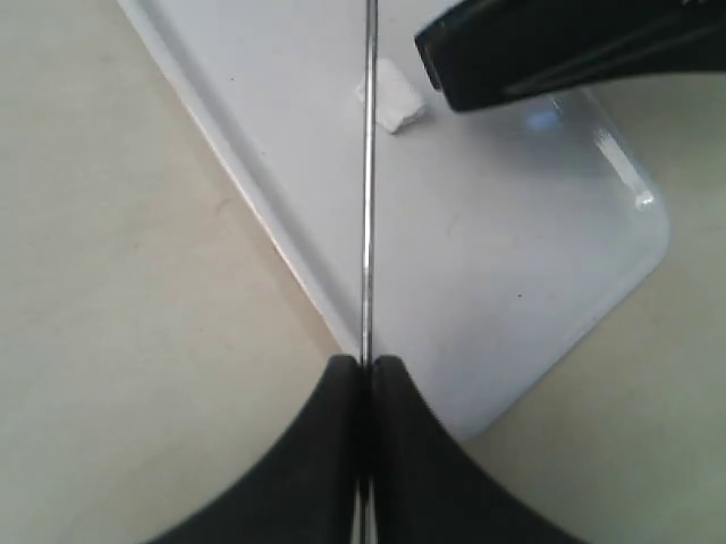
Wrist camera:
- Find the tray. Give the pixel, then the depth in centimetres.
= (546,260), 24.1 cm
